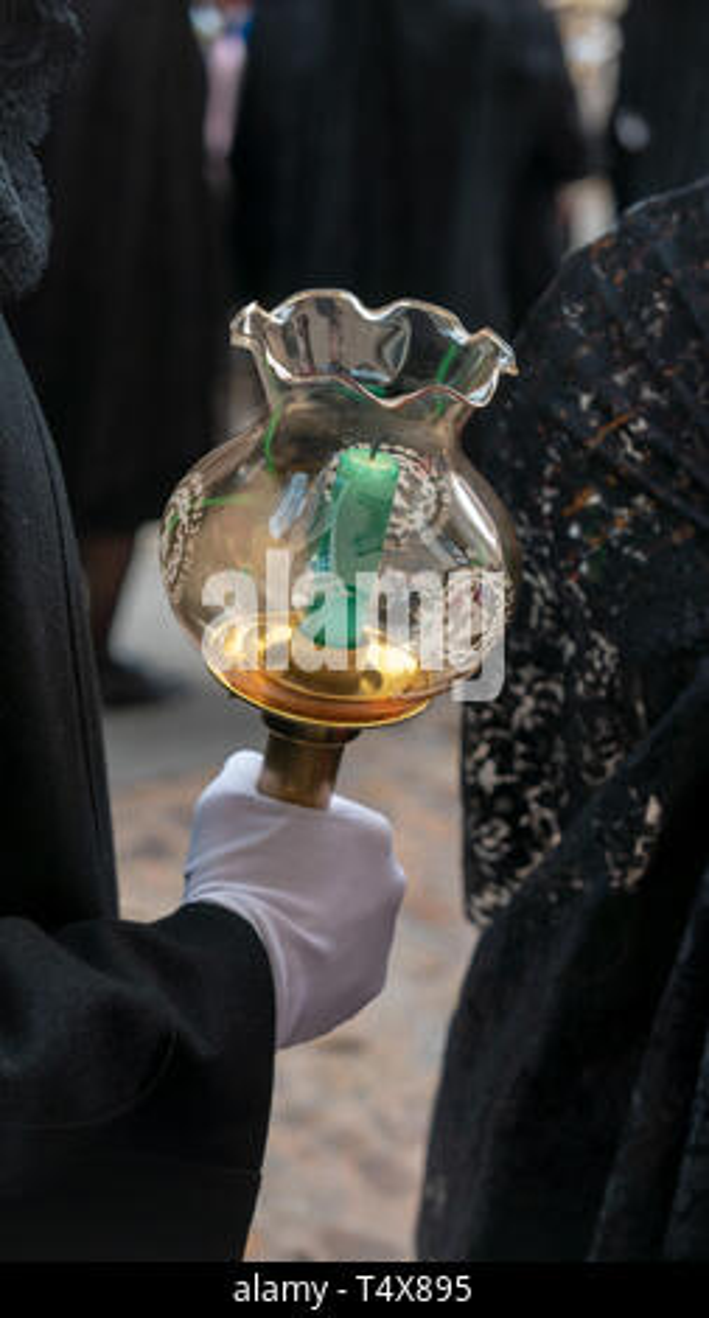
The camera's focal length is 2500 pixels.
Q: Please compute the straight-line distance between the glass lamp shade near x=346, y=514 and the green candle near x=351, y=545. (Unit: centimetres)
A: 1.3 centimeters
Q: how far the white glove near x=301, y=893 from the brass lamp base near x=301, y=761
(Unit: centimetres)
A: 6.5 centimeters
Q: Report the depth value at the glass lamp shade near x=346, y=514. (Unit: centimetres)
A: 99.3 centimeters
